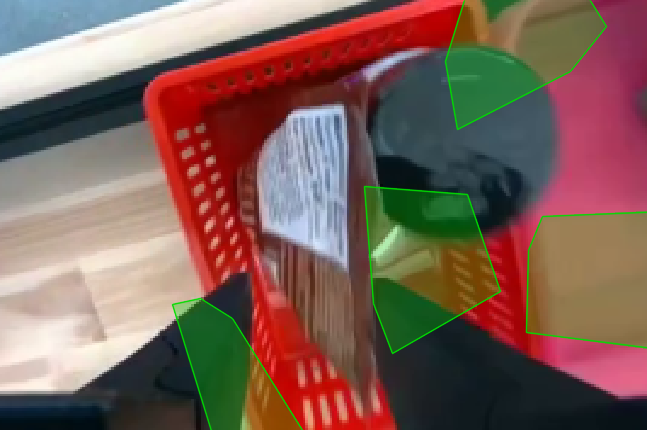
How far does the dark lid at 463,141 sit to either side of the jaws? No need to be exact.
My estimate is 3 cm right.

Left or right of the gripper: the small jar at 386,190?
From what I can see, right.

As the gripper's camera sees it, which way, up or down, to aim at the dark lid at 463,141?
Move the hand up.

